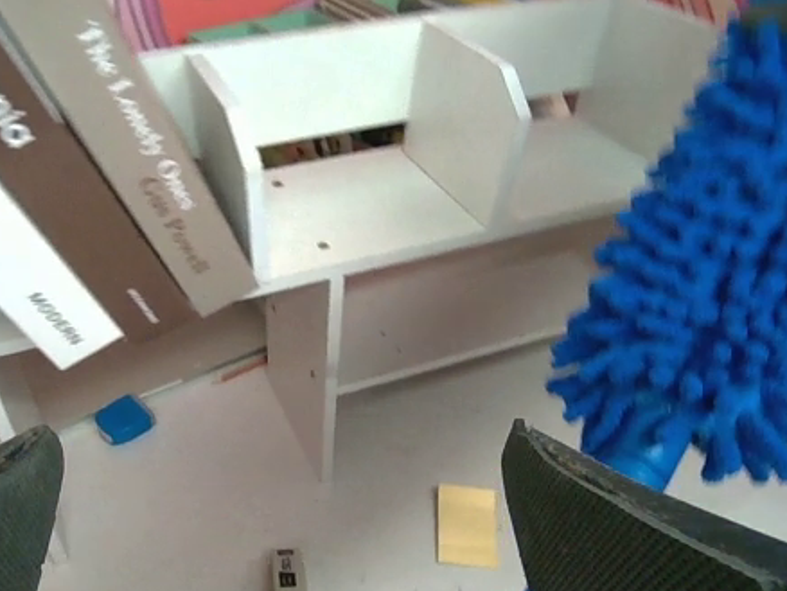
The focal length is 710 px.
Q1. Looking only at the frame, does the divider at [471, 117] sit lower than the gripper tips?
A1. No.

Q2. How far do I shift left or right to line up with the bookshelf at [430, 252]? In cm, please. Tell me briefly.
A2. 10.7 centimeters to the right, roughly.

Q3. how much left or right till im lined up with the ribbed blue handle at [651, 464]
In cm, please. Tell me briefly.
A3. Should be 12.3 centimeters to the right.

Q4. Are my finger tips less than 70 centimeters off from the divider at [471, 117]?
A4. Yes.

